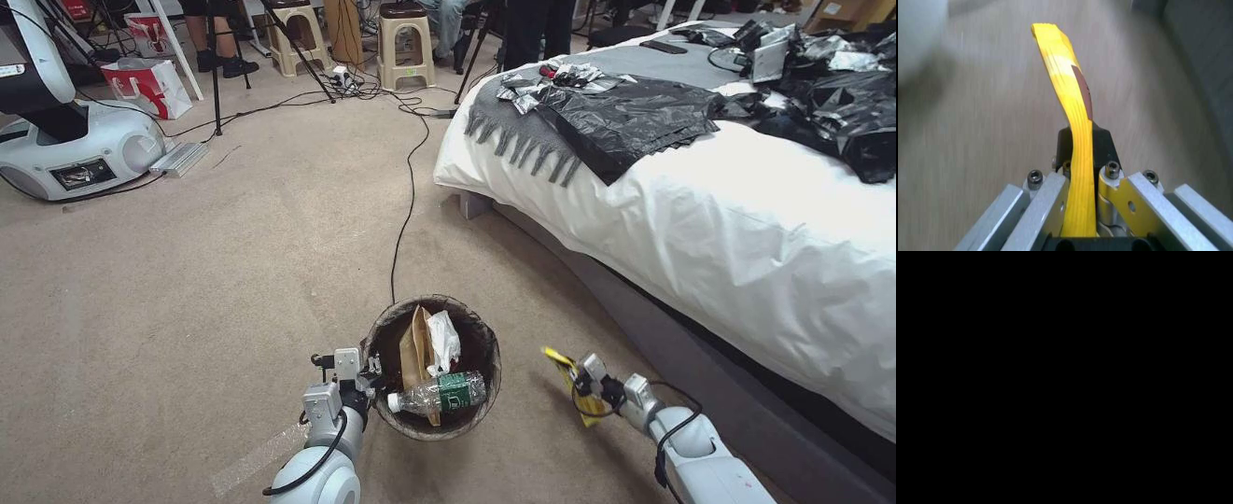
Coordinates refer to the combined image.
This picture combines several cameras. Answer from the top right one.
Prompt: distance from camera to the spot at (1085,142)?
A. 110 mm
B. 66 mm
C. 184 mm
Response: A

